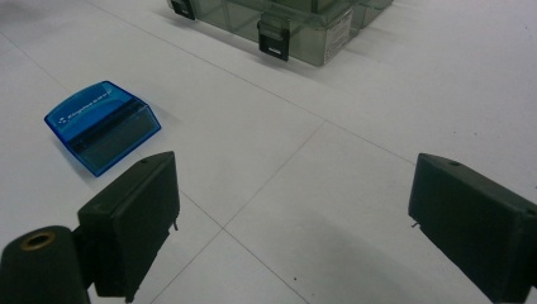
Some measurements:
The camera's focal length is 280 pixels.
- What is the distance between the box at pixel (298, 29) and the case at pixel (101, 124), measured point to point (cm)?
- Somewhere around 14.2cm.
- Tell me the width of the case in the real world. I need it in cm.
- About 4.9cm across.
- The box or the case: which one is nearer the camera?
- The case is in front.
